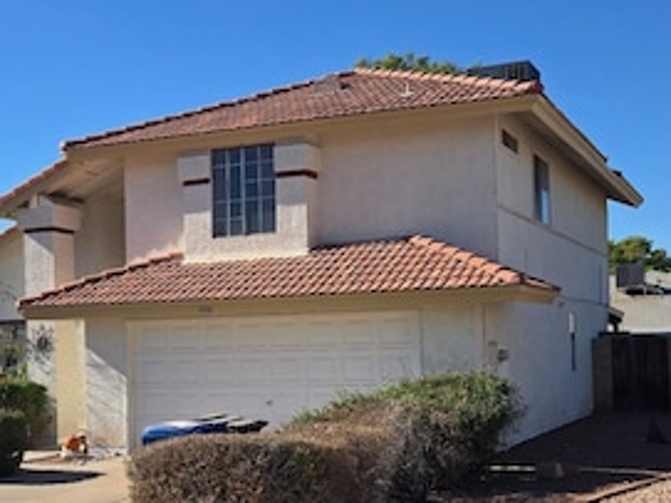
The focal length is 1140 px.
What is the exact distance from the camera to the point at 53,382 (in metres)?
21.4

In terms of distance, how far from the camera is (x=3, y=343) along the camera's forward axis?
2230cm

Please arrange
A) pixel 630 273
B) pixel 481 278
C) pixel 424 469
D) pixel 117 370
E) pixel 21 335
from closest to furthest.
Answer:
pixel 424 469 < pixel 481 278 < pixel 117 370 < pixel 21 335 < pixel 630 273

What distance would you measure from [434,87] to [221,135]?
358cm

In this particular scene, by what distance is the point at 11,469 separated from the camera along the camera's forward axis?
646 inches

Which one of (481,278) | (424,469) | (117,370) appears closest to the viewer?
(424,469)

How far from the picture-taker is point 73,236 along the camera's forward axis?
73.4 feet

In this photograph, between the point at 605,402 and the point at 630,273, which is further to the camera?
the point at 630,273

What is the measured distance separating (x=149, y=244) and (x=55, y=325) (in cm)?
283

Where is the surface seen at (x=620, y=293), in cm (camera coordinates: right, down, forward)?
(1157, 176, 4708)

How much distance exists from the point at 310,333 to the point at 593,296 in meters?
10.5

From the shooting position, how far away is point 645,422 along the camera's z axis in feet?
75.4

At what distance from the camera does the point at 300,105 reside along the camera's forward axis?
1959 cm

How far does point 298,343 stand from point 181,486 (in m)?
8.89

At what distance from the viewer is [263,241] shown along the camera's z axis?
18855 mm

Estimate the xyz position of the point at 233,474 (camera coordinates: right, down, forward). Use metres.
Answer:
(-0.78, 1.71, 8.58)

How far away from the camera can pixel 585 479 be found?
14.4 metres

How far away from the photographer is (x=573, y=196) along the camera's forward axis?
2388 centimetres

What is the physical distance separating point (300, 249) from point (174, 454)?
9852mm

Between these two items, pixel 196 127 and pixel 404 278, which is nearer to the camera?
pixel 404 278

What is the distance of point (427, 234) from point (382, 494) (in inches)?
324

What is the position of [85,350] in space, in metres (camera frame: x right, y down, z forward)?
(-4.28, 1.69, 19.15)

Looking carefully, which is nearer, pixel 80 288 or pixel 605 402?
pixel 80 288
